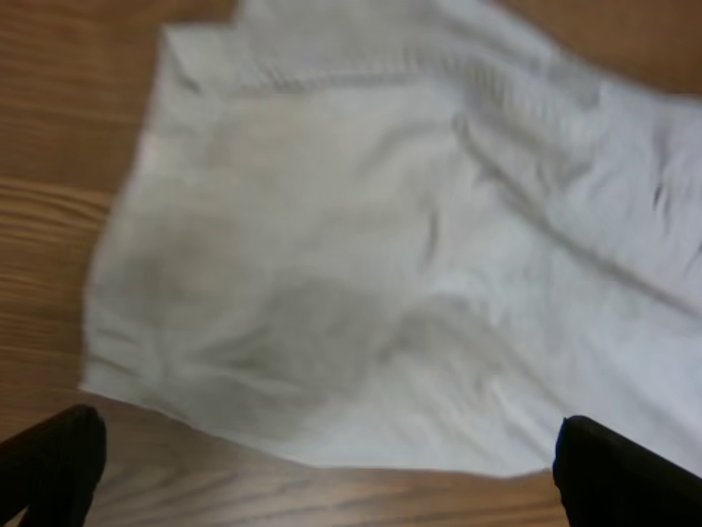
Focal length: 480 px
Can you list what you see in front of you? Pale crumpled fabric garment, brown wooden surface, two black gripper fingers
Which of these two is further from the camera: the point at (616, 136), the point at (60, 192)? My answer is the point at (616, 136).
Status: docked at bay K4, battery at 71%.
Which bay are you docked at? K4
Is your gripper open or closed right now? Open
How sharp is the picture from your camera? Blurry and soft
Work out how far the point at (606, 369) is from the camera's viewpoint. Roughly 33 cm from the viewpoint.
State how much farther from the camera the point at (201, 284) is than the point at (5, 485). Around 22 cm deeper.
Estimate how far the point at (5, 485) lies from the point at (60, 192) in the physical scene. They're about 24 cm apart.
